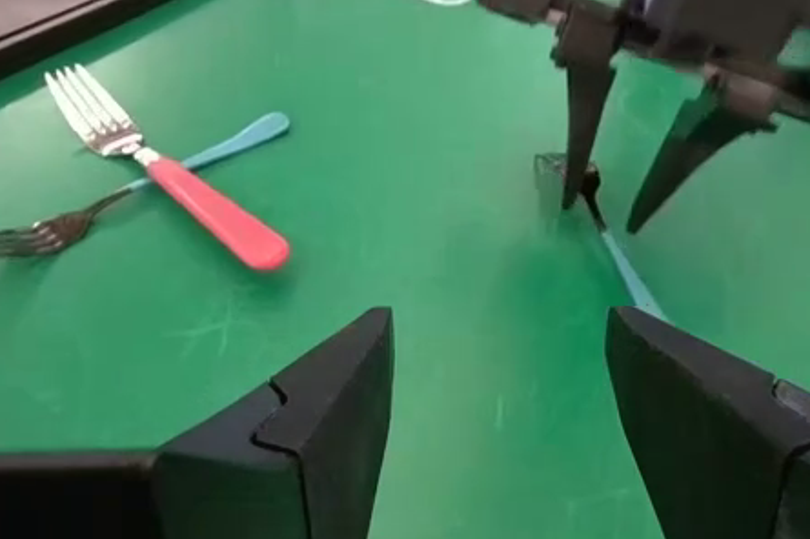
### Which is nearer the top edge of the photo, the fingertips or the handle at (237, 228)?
The handle at (237, 228).

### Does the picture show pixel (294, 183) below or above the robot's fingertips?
Above.

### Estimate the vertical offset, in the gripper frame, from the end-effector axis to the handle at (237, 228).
3.3 cm down.

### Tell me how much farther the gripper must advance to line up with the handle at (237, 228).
About 15.1 cm.

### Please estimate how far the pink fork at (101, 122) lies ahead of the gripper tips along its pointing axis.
About 22.7 cm.

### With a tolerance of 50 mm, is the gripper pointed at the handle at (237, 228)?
No.

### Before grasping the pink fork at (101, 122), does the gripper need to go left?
Yes.

